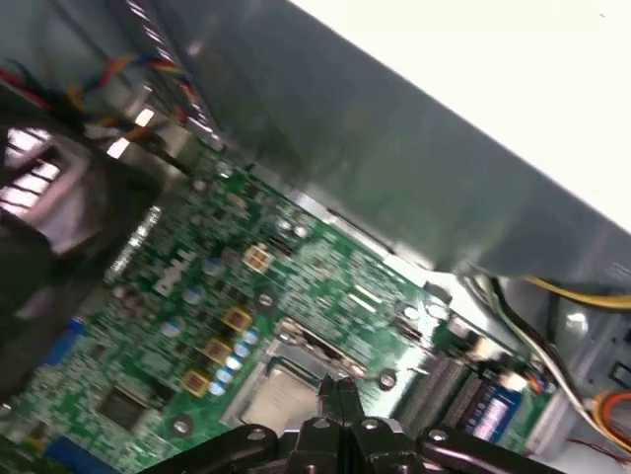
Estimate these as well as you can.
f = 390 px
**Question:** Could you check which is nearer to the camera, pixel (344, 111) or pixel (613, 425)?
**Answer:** pixel (344, 111)

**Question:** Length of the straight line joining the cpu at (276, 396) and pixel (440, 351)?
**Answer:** ~8.8 centimeters

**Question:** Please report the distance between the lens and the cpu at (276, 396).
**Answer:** ~19.2 centimeters

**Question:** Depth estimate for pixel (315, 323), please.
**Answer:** ~20.1 centimeters

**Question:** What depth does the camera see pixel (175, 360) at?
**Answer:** ~19.6 centimeters

